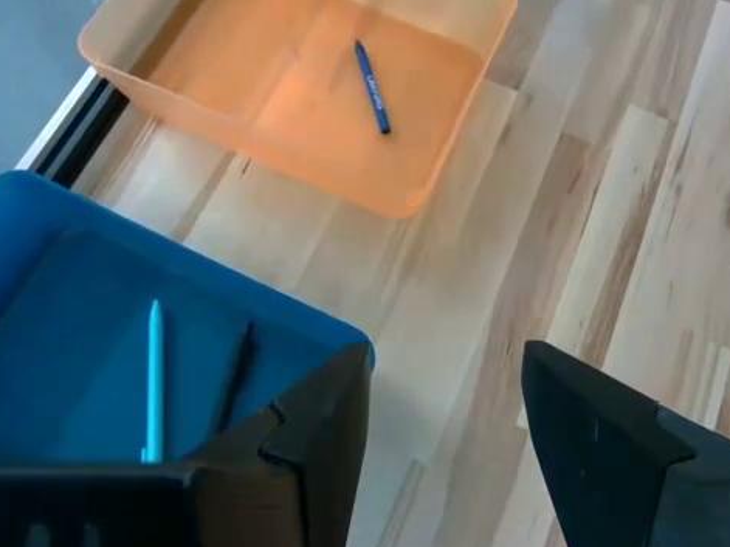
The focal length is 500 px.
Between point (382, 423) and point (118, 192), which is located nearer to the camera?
point (382, 423)

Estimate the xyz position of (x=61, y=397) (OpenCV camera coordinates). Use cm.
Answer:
(-19.9, 8.2, 34.6)

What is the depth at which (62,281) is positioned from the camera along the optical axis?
0.368m

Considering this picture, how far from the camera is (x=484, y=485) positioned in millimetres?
325

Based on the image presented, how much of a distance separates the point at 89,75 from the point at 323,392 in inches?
16.62

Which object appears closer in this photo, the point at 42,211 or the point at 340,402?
the point at 340,402

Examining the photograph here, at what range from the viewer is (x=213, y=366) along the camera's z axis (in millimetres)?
350

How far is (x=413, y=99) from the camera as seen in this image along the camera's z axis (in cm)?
40.7

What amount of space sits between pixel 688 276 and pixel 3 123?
1.626 metres

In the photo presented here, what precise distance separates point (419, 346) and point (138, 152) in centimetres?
25.8

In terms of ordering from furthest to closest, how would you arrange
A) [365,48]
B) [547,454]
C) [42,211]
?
[365,48], [42,211], [547,454]

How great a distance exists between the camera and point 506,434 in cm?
33.4

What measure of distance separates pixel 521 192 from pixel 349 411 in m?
0.338

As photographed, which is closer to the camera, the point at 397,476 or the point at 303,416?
the point at 303,416

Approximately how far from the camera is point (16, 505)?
37mm

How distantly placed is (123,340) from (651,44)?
0.488 meters

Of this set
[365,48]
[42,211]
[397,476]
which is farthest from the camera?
[365,48]

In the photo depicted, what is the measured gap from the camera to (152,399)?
1.109ft

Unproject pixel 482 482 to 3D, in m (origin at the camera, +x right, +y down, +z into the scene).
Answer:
(0.079, 0.139, 0.326)

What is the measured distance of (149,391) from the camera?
0.340 meters

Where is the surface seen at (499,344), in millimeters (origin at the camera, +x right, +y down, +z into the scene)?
(97, 51, 351)

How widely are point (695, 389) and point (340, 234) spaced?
0.920 feet

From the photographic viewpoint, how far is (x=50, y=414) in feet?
1.128
